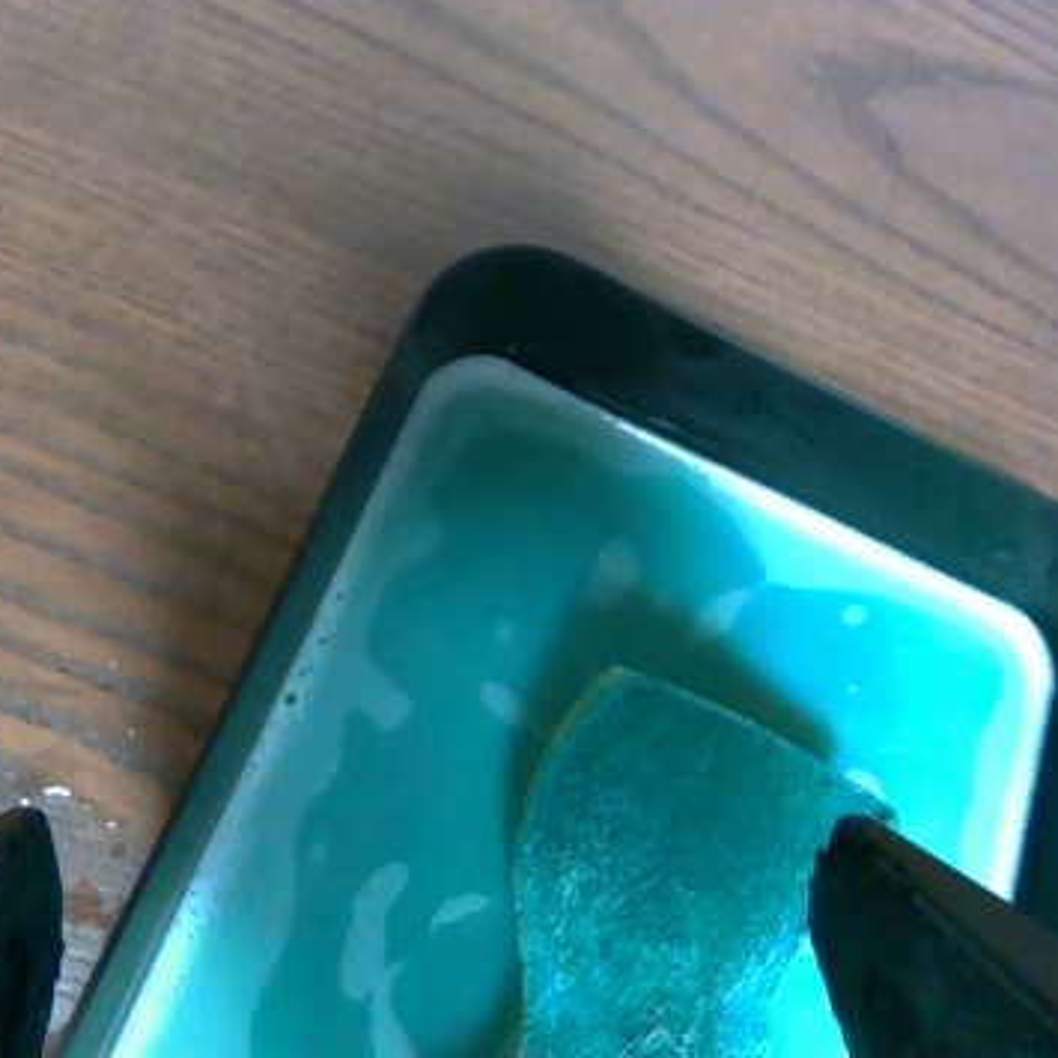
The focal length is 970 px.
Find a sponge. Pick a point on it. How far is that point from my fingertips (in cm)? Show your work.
Where the fingertips would meet: at (429, 866), depth ≈ 9.5 cm
Sponge: at (686, 809), depth ≈ 17.8 cm
Forward = object depth - fingertip depth = 17.8 - 9.5 = 8.3 cm
Right of the fingertips ≈ 4.7 cm
Down from the fingertips ≈ 1.9 cm
Distance = √(forward² + right² + down²) = √(8.3² + 4.7² + 1.9²) = 9.7 cm
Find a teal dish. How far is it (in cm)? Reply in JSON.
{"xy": [621, 502], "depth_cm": 22.3}
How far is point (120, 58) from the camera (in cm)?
23.1
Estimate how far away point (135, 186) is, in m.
0.22
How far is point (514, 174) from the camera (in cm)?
24.6
